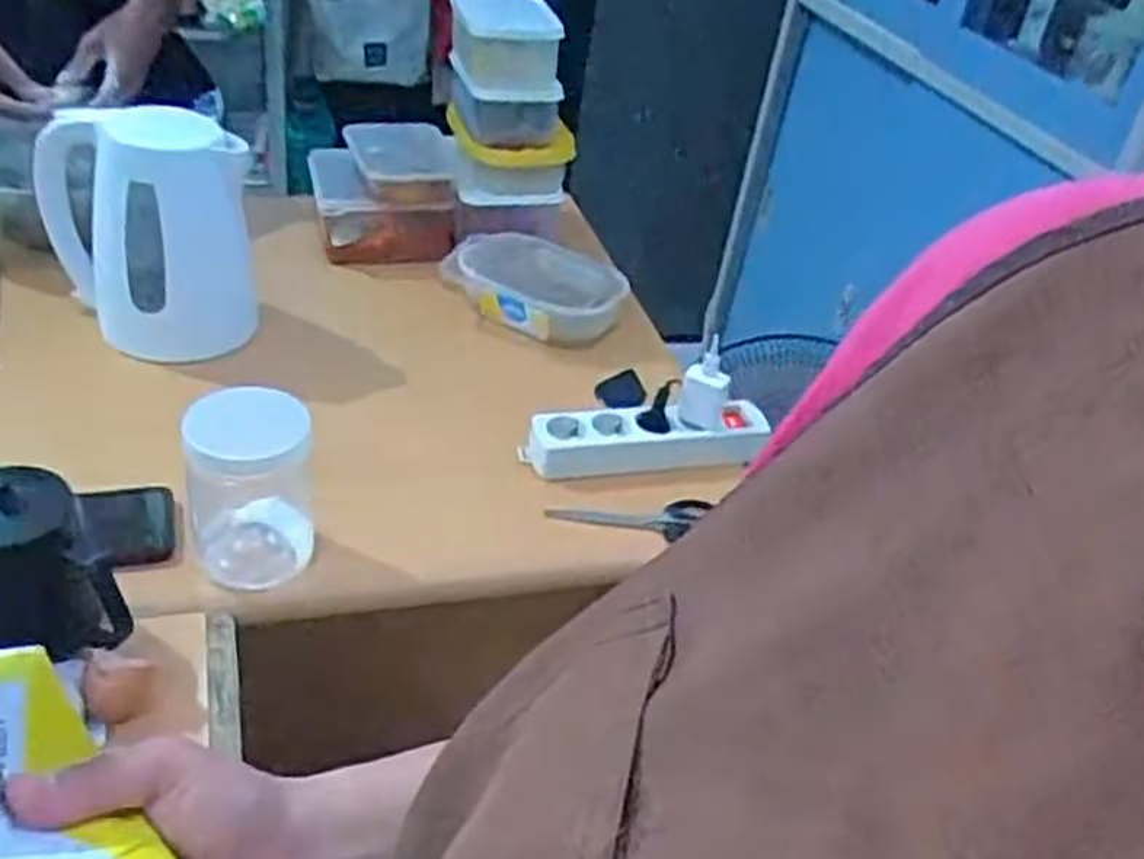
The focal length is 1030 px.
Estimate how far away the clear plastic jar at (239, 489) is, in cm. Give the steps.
Endpoints: (246, 386), (251, 592)
Actual span ≈ 15.5 cm
Span in pixels = √((251 − 246)² + (592 − 386)²) = 206 px
Depth = focal length × actual span / span in pixels = 1030 × 15.5 / 206 = 77.5 cm
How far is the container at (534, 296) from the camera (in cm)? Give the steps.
Endpoints: (451, 253), (618, 320)
Actual span ≈ 20.5 cm
Span in pixels = √((618 − 451)² + (320 − 253)²) = 180 px
Depth = focal length × actual span / span in pixels = 1030 × 20.5 / 180 = 117.3 cm
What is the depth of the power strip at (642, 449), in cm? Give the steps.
Endpoints: (523, 449), (770, 433)
Actual span ≈ 23.3 cm
Span in pixels = √((770 − 523)² + (449 − 433)²) = 248 px
Depth = focal length × actual span / span in pixels = 1030 × 23.3 / 248 = 96.8 cm
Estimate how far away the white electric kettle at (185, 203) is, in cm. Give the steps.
Endpoints: (145, 106), (146, 361)
Actual span ≈ 24.4 cm
Span in pixels = √((146 − 145)² + (361 − 106)²) = 255 px
Depth = focal length × actual span / span in pixels = 1030 × 24.4 / 255 = 98.6 cm
